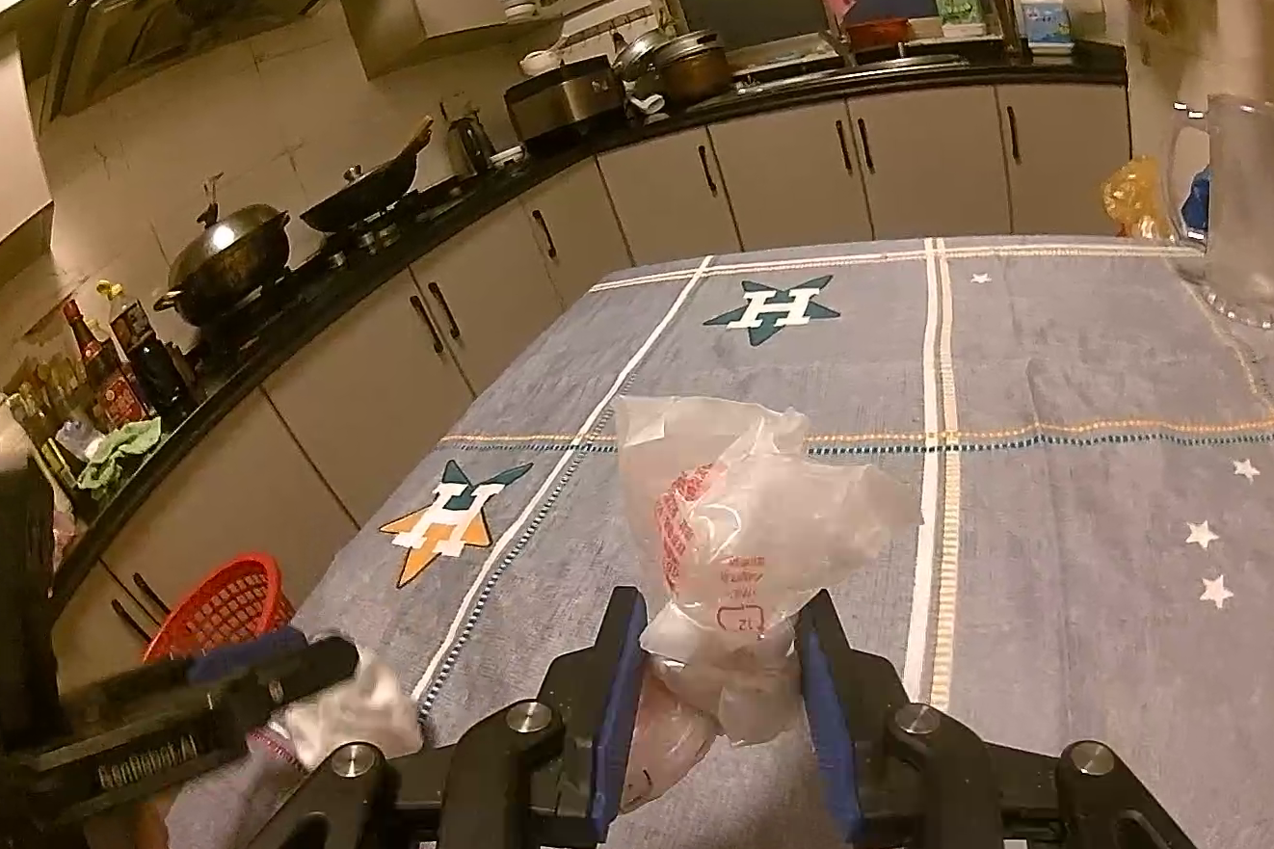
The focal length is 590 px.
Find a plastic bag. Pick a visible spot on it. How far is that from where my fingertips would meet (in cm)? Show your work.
Where the fingertips would meet: at (719, 613), depth ≈ 12.9 cm
Plastic bag: at (744, 526), depth ≈ 10.5 cm
Forward = object depth − fingertip depth = 10.5 − 12.9 = -2.4 cm
Right of the fingertips ≈ 0.4 cm
Down from the fingertips ≈ -2.3 cm
Straight-line distance = √(forward² + right² + down²) = √((-2.4)² + 0.4² + (-2.3)²) = 3.3 cm
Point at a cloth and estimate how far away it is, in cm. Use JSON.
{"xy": [1161, 552], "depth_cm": 18.7}
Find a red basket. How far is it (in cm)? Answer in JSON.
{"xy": [241, 600], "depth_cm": 36.8}
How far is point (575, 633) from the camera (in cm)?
24.1
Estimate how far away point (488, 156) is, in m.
1.582
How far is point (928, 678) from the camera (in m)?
0.185
